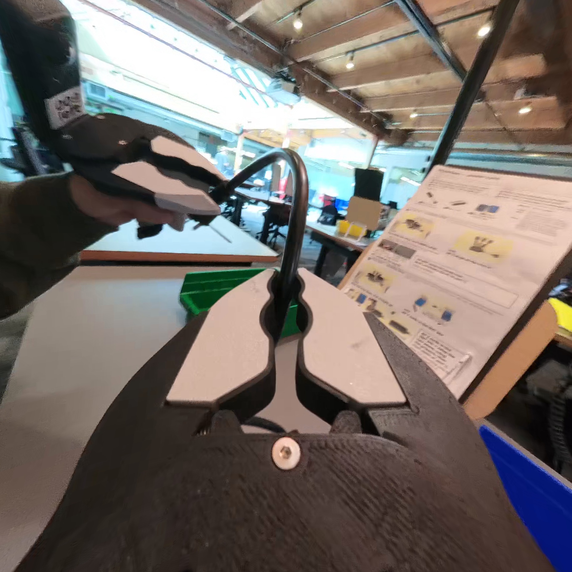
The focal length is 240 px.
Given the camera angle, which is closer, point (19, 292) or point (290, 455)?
point (290, 455)

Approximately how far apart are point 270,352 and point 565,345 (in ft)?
5.929

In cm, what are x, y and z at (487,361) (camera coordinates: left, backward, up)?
(-31.6, -37.7, -11.8)

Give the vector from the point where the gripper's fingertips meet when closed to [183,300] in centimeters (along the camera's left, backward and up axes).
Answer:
(24.0, -41.4, -4.1)

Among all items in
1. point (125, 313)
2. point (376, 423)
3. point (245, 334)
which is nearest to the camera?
point (376, 423)

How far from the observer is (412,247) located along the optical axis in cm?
51.2

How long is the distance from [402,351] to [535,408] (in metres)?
2.556

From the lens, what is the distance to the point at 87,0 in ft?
12.608

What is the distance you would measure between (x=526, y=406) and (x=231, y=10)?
6196mm

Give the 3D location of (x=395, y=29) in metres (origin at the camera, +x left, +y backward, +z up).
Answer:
(-1.583, -3.461, 3.701)

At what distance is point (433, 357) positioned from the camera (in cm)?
41.6

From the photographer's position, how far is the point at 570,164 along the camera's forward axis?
4.671 meters

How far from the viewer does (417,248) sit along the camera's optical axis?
0.505m

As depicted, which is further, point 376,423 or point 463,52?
point 463,52

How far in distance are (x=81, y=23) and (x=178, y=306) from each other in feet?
21.442

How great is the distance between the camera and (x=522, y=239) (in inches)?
16.22

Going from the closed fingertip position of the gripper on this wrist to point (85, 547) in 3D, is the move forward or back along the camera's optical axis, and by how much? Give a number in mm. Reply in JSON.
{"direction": "back", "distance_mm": 106}

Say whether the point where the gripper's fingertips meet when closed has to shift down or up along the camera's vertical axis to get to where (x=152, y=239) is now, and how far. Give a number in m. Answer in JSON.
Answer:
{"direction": "up", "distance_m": 0.163}

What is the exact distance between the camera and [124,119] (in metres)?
0.235

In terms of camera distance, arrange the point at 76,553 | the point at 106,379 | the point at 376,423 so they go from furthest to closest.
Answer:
1. the point at 106,379
2. the point at 376,423
3. the point at 76,553

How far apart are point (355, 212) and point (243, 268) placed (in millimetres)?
1517

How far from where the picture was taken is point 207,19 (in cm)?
387.1

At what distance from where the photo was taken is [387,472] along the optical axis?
0.047 metres

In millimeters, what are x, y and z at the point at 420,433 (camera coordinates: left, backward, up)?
(-32, -57, -35)

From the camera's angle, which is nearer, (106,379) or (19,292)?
(19,292)

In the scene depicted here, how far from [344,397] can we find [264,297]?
0.170 ft

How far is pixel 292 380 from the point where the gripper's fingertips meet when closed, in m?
0.392
